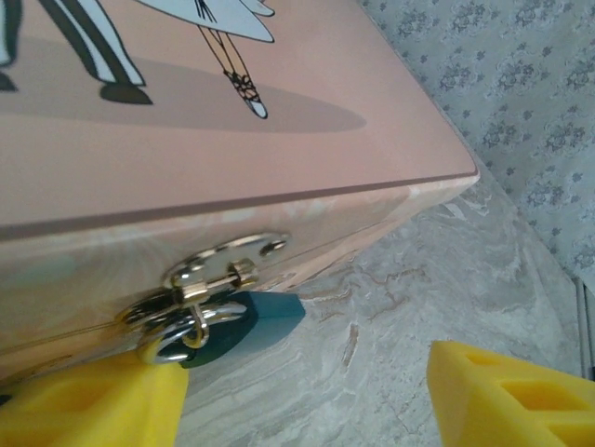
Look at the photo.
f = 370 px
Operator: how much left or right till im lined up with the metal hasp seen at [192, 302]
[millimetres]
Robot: That's 20 mm left.
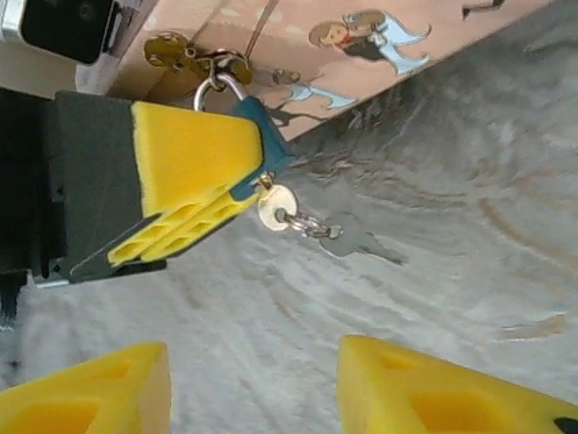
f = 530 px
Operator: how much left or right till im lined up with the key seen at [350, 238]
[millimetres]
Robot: That's 48 mm right.
